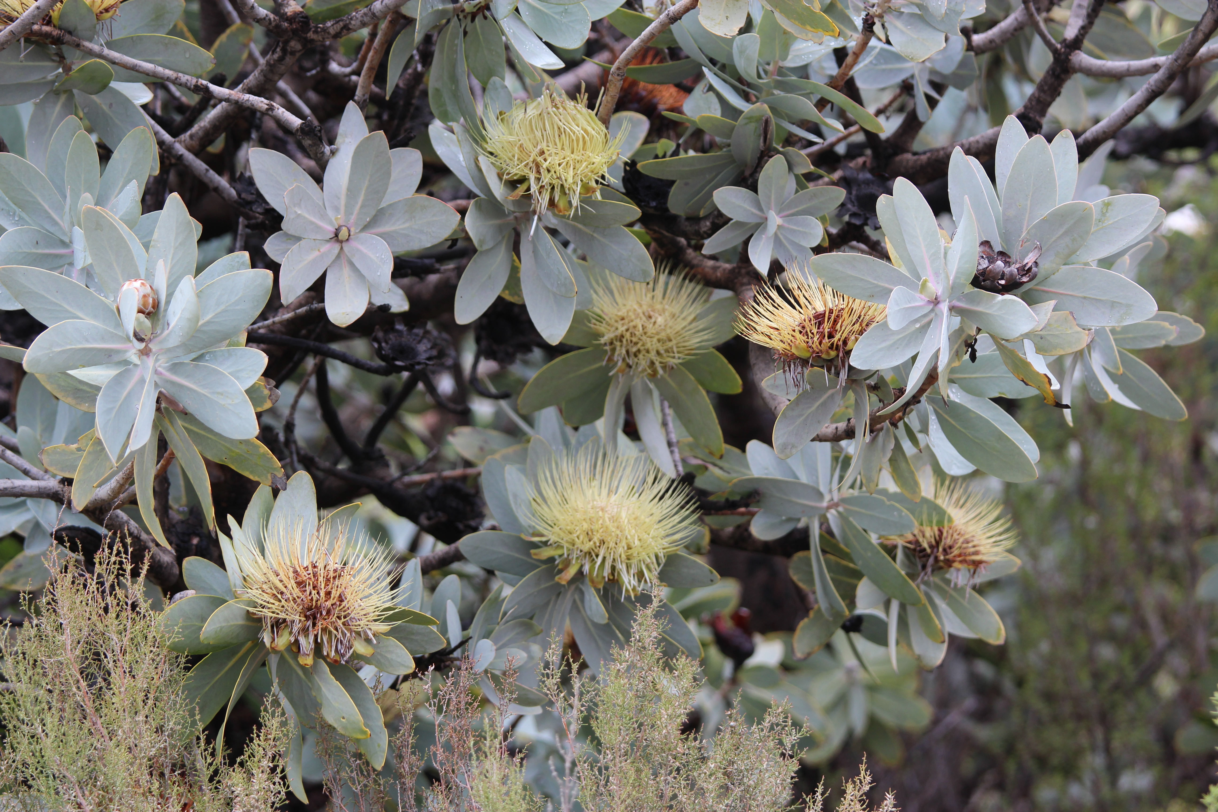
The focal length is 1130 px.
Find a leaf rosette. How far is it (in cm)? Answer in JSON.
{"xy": [298, 618], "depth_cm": 56.6}
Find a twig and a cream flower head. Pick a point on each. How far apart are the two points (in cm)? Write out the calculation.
Twig: pixel (172, 77), depth ~ 60.8 cm
Cream flower head: pixel (608, 517), depth ~ 65.0 cm
Difference across the image ~ 33.7 cm
Depth difference = 65.0 - 60.8 = 4.2 cm
Total distance = sqrt(difference across the image**2 + depth difference**2) = sqrt(33.7**2 + 4.2**2) = 34.0 cm
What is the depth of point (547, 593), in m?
0.69
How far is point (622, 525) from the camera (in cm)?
64.9
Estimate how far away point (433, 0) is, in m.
0.63
